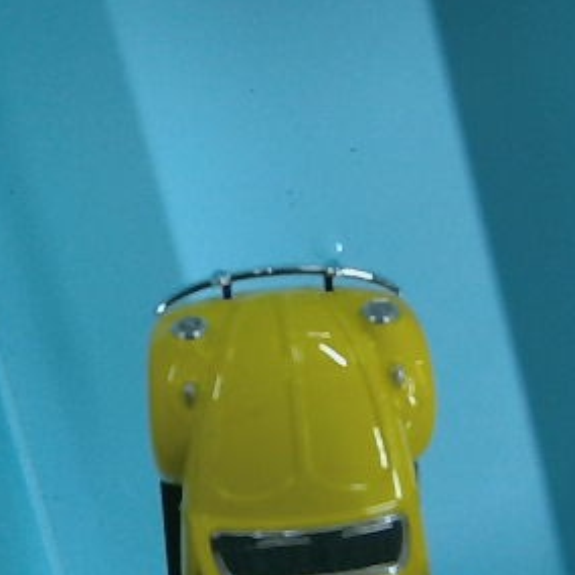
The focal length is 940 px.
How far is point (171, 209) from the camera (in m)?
0.29
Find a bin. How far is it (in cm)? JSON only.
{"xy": [535, 67], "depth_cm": 29.3}
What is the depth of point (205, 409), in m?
0.15
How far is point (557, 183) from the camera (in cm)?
29.7
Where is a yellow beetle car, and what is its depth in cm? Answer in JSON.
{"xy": [292, 391], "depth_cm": 15.3}
